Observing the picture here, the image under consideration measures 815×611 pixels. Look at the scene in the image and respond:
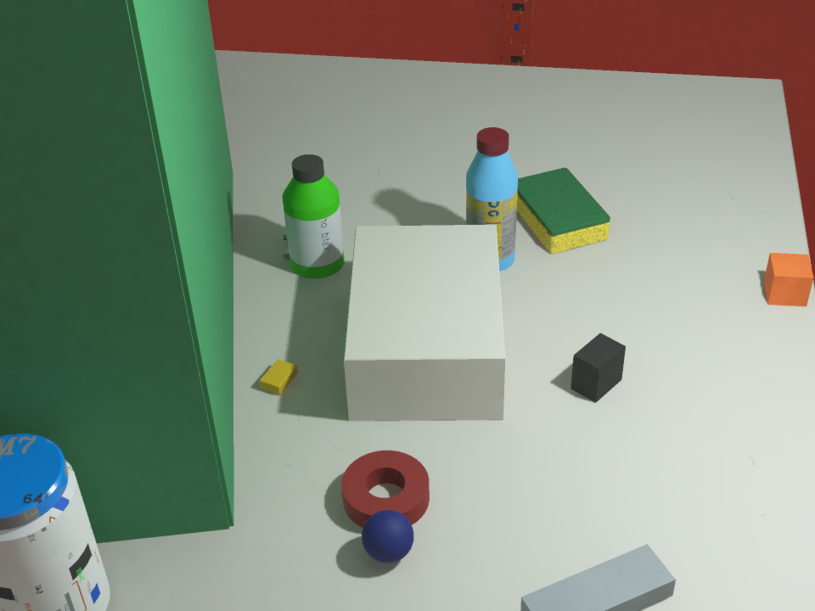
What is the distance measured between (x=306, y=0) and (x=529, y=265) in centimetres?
220.9

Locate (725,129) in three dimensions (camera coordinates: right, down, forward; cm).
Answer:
(36.8, -20.4, 136.2)

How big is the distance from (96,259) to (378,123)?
27.23 inches

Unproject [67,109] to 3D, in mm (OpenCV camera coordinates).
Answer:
(-197, -113, 680)

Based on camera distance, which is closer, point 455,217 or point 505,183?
point 505,183

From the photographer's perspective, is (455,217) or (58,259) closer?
(58,259)

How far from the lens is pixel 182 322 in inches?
31.13

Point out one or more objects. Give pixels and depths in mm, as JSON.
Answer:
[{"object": "bottle", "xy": [312, 220], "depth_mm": 1125}]

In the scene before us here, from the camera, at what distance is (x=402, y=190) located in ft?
4.217

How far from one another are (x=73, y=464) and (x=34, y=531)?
0.332 feet

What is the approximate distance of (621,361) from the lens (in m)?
1.028

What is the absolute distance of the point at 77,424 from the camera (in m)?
0.839

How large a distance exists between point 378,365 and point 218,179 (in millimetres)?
267

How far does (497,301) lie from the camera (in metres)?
1.022

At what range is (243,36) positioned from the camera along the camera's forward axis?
3.046m

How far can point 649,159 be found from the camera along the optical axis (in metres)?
1.319

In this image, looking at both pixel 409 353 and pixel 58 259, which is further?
pixel 409 353

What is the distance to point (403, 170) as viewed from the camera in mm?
1315
